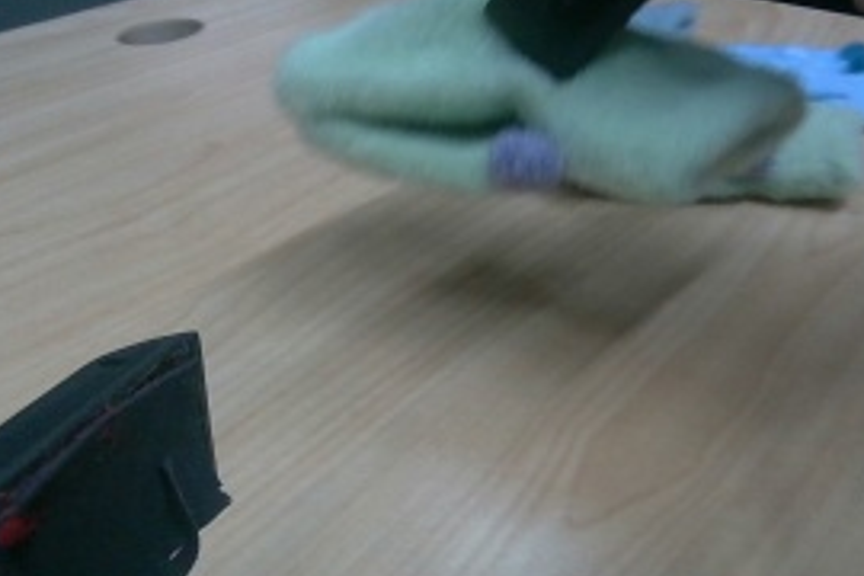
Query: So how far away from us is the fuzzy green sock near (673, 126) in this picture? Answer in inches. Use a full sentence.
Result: In this image, the depth of the fuzzy green sock near (673, 126) is roughly 5.6 inches.
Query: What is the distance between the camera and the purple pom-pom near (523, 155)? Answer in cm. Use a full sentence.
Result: The distance from the camera to the purple pom-pom near (523, 155) is 14.8 centimeters.
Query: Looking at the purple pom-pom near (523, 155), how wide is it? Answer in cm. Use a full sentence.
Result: The purple pom-pom near (523, 155) is approximately 1.5 centimeters in width.
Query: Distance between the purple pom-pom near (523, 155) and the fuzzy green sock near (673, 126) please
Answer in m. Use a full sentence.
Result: The real-world distance between the purple pom-pom near (523, 155) and the fuzzy green sock near (673, 126) is approximately 0.032 meters.
